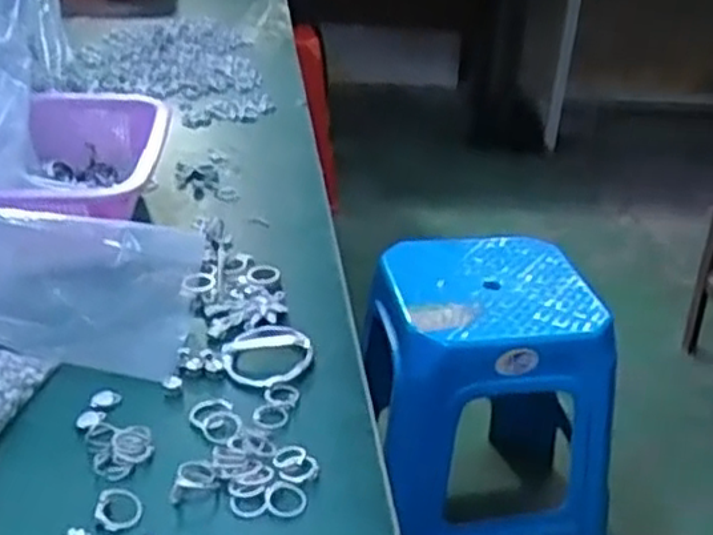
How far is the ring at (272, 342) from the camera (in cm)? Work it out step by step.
Edges: (222, 367), (311, 342)
Real size ~ 6.4 cm
Size in the image = sqrt((311 - 222)**2 + (367 - 342)**2) = 92 px
Focal length ~ 850 px
Depth = focal length * real size / size in the image = 850 * 6.4 / 92 = 59.1 cm
